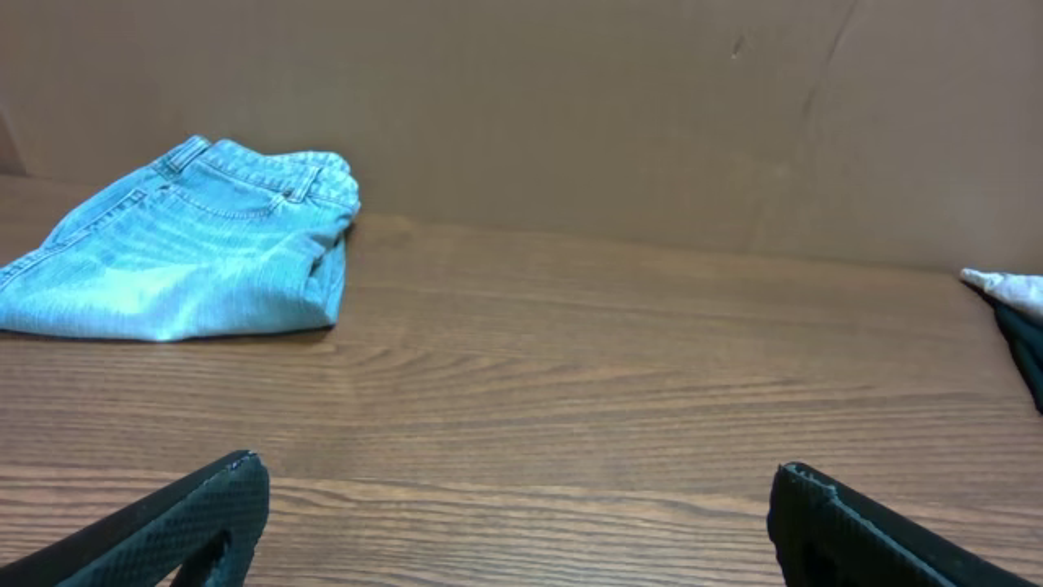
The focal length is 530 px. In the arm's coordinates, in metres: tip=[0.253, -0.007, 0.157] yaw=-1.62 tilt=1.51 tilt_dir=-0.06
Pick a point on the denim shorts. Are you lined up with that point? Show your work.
Denim shorts: pixel (160, 276)
Where the gripper would land if lowered straight down: below the image
Offset right in the image ≈ -0.237 m
Offset up in the image ≈ 0.262 m
Image right, in the arm's axes = (cos(yaw), sin(yaw)) = (cos(-1.62), sin(-1.62)) = (-0.049, -0.999)
Image up, in the arm's axes = (-sin(yaw), cos(yaw)) = (0.999, -0.049)
Move = offset right × image right + offset up × image up = -0.237 × (-0.049, -0.999) + 0.262 × (0.999, -0.049) = (0.273, 0.224) m
Target = tip + move = (0.253, -0.007) + (0.273, 0.224) = (0.526, 0.217) m
Distance to move = √(0.273² + 0.224²) = 0.353 m
Lined up (within 0.02 m)? 0.353 ≥ 0.02, so no
